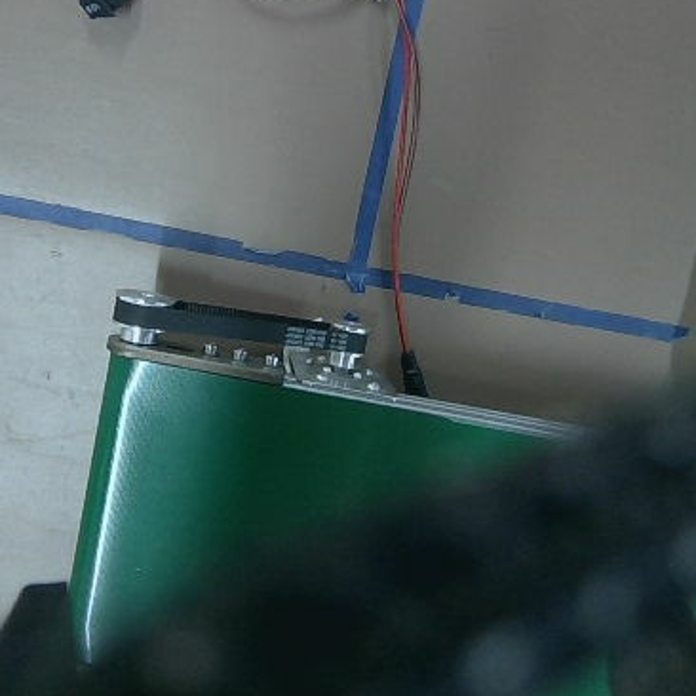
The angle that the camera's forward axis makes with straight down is 15 degrees.
